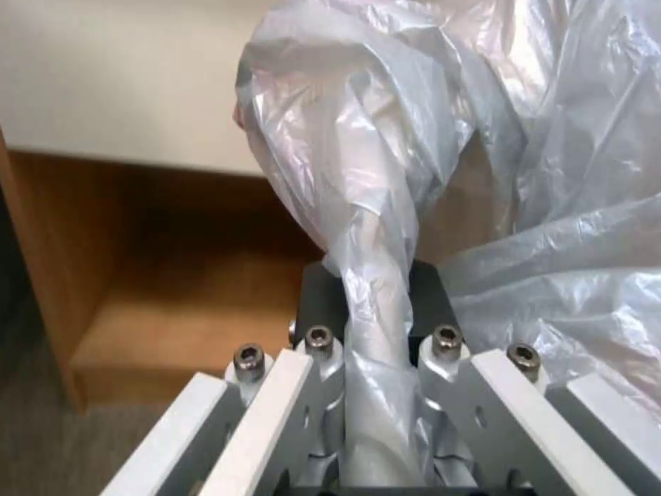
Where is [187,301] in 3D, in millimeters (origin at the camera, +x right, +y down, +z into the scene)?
(-208, 58, 508)

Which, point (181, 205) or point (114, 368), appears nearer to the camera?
point (114, 368)

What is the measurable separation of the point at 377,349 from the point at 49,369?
564 mm

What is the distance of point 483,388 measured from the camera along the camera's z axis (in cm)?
7.9

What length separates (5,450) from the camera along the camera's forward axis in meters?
0.408

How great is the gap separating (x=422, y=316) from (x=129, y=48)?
27.5 cm

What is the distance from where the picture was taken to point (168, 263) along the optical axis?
0.553 m

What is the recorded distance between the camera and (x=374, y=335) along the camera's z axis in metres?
0.099

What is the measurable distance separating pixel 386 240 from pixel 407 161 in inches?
0.89

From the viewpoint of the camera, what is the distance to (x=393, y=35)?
0.398 ft

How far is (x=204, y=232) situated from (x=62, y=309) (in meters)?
0.248

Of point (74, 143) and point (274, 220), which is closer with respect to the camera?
point (74, 143)

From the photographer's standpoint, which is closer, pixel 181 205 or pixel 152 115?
pixel 152 115

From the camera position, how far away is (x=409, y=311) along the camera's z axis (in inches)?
4.16

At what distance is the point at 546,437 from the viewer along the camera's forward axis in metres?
0.066

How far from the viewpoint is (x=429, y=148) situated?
0.116m

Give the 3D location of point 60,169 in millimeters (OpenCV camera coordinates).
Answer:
(-289, -63, 370)
